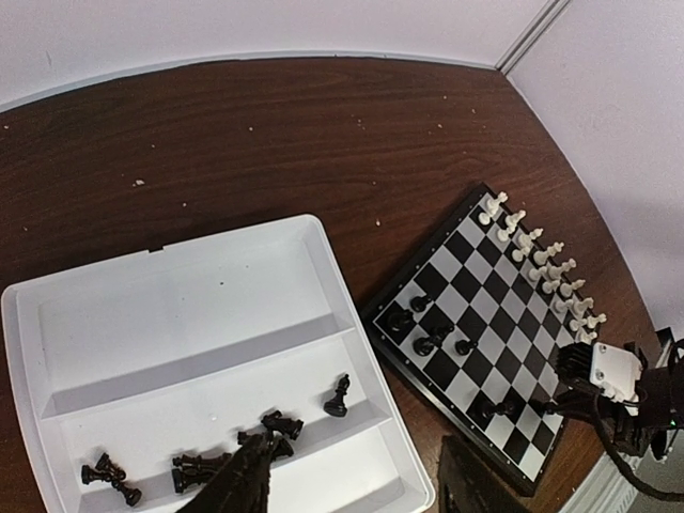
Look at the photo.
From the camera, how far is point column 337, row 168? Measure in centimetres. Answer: about 39.6 centimetres
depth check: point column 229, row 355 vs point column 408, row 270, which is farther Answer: point column 408, row 270
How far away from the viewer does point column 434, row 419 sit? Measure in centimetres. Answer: about 31.7 centimetres
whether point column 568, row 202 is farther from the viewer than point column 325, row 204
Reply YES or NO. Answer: YES
